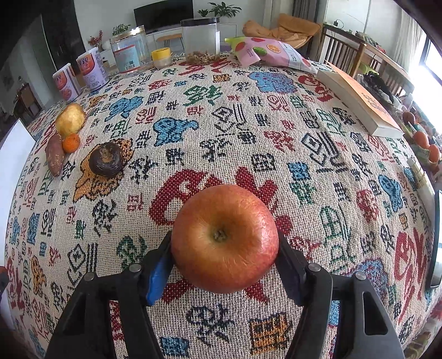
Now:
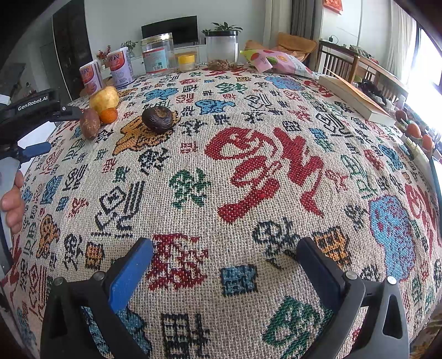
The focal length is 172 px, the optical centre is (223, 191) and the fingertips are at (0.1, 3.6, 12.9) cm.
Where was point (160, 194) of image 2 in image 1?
[109, 262]
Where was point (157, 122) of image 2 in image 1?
[103, 170]
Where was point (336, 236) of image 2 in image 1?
[277, 323]
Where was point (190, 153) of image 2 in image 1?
[135, 211]
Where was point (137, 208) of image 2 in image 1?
[95, 272]
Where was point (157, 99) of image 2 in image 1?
[118, 117]
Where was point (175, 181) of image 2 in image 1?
[121, 249]
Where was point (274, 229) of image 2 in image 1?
[208, 314]
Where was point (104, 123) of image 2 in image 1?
[68, 152]
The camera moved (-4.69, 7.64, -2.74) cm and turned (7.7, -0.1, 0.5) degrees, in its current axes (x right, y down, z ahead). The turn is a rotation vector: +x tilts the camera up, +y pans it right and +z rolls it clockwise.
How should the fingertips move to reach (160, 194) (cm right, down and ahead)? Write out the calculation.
In image 1: (109, 262)
Lens distortion: too large to triangulate
Depth ≈ 13.6 cm
Right of the camera ≈ -5.3 cm
Down from the camera ≈ 0.2 cm
Offset = (right, down, depth) - fingertips = (-5.3, 0.2, 13.6) - (0.1, 3.6, 12.9) = (-5.4, -3.4, 0.7) cm
Is that point where the fingertips would close? no
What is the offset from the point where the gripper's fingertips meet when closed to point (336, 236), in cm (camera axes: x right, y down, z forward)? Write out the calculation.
In image 1: (277, 323)
Lens distortion: too large to triangulate
Depth ≈ 11.1 cm
Right of the camera ≈ 8.9 cm
Down from the camera ≈ 3.6 cm
Offset = (right, down, depth) - fingertips = (8.9, 3.6, 11.1) - (0.1, 3.6, 12.9) = (8.8, 0.0, -1.8) cm
Is that point where the fingertips would close? no
